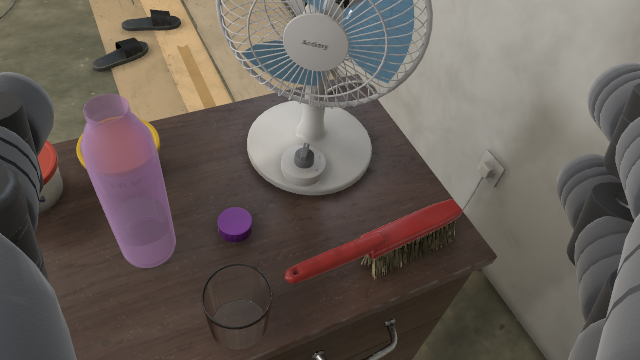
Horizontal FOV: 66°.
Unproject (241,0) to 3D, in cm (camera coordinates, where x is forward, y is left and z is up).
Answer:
(249.4, 39.5, 90.3)

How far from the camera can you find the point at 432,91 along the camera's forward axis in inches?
63.48

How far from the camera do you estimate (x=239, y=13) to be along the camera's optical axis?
2.421 m

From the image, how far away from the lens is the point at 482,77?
1383mm

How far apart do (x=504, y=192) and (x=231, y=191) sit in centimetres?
94.3

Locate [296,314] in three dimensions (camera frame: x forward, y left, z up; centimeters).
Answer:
(65.3, 3.1, -17.7)

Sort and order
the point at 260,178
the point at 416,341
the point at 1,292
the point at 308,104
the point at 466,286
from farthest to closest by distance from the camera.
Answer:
the point at 466,286 > the point at 416,341 > the point at 260,178 > the point at 308,104 > the point at 1,292

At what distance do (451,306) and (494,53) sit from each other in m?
0.766

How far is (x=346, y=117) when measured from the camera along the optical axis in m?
0.871

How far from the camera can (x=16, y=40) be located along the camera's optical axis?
84.05 inches

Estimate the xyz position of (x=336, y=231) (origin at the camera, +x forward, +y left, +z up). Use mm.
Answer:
(741, -25, -77)

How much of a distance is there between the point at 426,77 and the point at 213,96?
0.882m

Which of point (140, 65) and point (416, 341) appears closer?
point (416, 341)

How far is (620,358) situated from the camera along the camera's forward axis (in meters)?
0.057

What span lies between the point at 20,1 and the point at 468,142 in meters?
2.139

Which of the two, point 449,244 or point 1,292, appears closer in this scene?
point 1,292

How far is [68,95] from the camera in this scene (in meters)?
1.957

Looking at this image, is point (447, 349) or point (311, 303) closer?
point (311, 303)

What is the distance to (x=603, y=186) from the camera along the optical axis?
0.461ft

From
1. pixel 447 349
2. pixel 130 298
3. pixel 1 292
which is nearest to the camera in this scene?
pixel 1 292

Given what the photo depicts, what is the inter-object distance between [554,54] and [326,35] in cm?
79.1

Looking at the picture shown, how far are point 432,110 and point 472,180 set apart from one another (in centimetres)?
27.0

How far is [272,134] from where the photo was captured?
2.682ft
